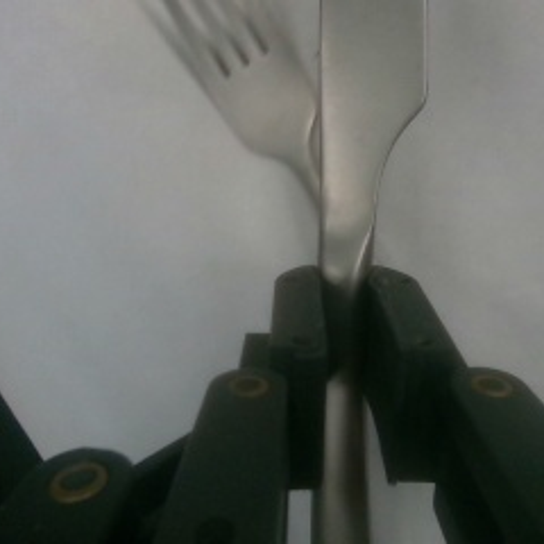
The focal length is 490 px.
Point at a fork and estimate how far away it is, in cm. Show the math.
Location: (234, 48)
Opposite edges: (222, 113), (297, 58)
Span in the image = √((297 − 222)² + (113 − 58)²) = 93 px
Physical span ≈ 2.5 cm
Depth = focal length × physical span / span in the image = 490 × 2.5 / 93 = 13.2 cm
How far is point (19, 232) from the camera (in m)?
0.14
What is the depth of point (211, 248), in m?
0.13
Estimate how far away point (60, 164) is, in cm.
14.0
